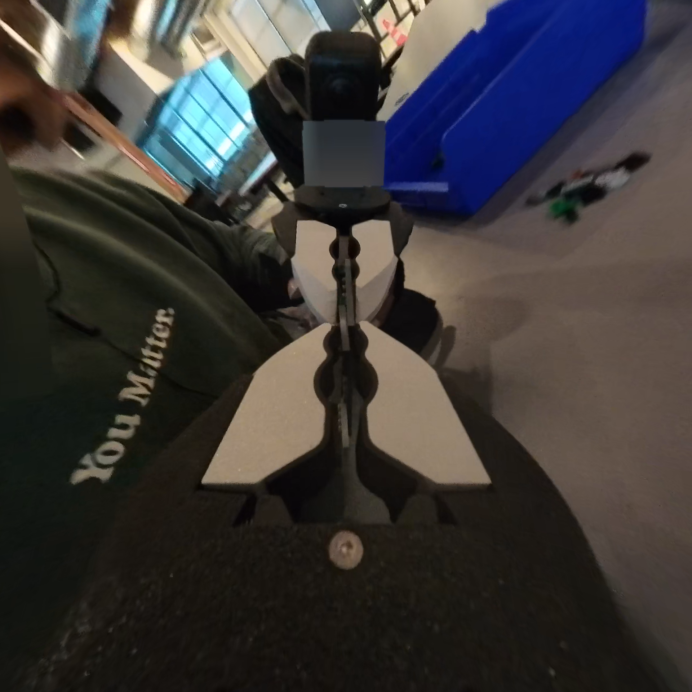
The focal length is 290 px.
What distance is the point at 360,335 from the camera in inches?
4.72

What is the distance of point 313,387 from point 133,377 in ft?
0.533

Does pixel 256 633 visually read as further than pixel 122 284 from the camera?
No

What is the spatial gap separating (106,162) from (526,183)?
5833mm

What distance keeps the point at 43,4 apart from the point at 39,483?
16.436 feet

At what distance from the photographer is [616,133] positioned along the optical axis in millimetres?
286

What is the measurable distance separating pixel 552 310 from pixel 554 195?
0.144m

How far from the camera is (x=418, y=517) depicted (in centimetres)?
5.7

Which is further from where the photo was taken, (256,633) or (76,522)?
(76,522)

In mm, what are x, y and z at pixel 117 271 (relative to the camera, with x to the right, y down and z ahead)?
(-175, -57, 223)

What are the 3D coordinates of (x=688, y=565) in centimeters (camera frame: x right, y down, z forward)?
(15.0, 9.6, 12.7)

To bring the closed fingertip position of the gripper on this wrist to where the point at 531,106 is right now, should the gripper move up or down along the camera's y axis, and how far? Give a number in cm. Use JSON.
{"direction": "up", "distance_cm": 24.8}

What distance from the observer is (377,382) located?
0.092m

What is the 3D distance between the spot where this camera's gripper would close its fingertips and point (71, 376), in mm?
162

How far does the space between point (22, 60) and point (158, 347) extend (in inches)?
218.82

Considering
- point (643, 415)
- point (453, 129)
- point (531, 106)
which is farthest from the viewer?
point (531, 106)

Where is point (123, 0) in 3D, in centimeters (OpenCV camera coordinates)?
(-285.6, -442.2, 372.0)

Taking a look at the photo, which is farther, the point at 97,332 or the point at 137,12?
the point at 137,12

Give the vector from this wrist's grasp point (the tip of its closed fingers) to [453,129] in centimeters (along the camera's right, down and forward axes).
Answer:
(10.5, -20.4, 14.1)

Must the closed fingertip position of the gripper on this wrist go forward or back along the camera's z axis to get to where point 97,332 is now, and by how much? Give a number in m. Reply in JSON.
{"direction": "forward", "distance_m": 0.043}

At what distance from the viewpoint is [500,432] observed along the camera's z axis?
75 mm

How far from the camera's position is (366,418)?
79mm

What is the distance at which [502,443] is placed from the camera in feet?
0.237

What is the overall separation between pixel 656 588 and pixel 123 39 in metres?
6.617

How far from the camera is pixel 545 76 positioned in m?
0.299

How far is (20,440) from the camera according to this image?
142mm

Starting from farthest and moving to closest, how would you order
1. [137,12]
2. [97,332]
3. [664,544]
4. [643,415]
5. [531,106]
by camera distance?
[137,12] → [531,106] → [97,332] → [643,415] → [664,544]
